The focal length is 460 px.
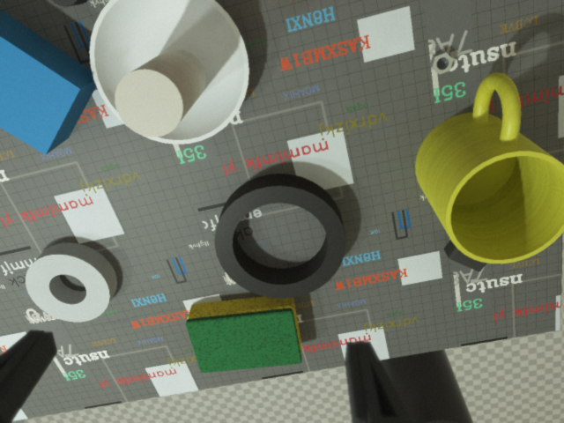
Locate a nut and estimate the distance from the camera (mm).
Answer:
(445, 67), 322 mm

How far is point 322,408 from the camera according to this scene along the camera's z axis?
1.400 metres

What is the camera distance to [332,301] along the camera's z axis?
42.3 cm

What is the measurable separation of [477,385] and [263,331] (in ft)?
3.834

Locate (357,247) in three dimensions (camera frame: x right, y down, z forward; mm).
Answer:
(64, 30, 396)

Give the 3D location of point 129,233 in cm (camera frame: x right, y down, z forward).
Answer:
(-13.0, 1.9, 39.6)

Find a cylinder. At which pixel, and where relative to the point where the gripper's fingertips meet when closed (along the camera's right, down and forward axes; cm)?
(159, 92), offset (-4.6, -10.3, 13.5)

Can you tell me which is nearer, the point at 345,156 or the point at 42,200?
the point at 345,156

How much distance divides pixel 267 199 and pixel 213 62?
0.346 ft

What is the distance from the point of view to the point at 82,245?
1.316 feet

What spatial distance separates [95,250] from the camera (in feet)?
1.325

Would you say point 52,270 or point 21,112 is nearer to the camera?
point 21,112

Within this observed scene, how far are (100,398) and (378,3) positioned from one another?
460 millimetres

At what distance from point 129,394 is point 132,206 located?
22.3 cm

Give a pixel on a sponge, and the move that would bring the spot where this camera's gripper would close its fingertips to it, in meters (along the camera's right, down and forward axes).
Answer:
(244, 333), offset (-0.011, 0.071, 0.283)

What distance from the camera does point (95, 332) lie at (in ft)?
1.469

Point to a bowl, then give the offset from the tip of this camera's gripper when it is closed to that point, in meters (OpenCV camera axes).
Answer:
(164, 31), offset (-0.058, -0.159, 0.192)

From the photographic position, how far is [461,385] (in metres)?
1.341

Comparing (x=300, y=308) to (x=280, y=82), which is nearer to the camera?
(x=280, y=82)

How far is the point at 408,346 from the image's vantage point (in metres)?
0.445

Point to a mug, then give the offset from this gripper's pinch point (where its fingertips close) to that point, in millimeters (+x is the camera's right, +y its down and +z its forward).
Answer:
[501, 192], offset (192, -51, 234)

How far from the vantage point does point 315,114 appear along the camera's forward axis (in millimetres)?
344
